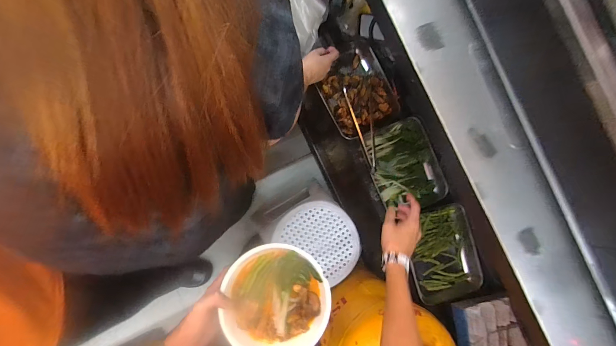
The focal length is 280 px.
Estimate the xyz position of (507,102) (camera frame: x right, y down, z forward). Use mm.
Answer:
(278, -98, 397)

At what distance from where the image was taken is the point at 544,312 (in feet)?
1.294

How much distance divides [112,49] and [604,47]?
17.46 inches

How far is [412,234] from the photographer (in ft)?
1.830

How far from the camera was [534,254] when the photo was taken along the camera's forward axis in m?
0.407

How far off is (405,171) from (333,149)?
0.422m

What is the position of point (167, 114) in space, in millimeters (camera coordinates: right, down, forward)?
(-110, -45, 222)

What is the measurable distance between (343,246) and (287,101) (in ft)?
2.118

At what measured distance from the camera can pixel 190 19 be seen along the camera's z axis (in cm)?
19.7

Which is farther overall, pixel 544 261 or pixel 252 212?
pixel 252 212

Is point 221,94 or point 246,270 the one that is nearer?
point 221,94

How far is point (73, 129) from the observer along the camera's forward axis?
199 mm

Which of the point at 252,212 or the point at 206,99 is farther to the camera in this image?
the point at 252,212

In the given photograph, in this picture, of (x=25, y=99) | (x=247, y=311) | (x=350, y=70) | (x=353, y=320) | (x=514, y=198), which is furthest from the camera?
(x=350, y=70)

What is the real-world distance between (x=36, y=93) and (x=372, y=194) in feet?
2.463

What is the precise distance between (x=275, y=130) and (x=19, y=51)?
0.228 meters

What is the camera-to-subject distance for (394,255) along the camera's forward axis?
53.8cm

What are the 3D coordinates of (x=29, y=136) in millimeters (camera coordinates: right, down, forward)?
(-191, -25, 195)

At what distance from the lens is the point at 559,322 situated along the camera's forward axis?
1.285 ft

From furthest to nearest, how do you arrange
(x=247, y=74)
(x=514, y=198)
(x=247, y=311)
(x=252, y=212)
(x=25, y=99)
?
(x=252, y=212), (x=247, y=311), (x=514, y=198), (x=247, y=74), (x=25, y=99)

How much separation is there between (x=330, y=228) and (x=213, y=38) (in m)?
0.748

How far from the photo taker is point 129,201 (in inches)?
10.07

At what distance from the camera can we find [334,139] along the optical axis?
119.1cm
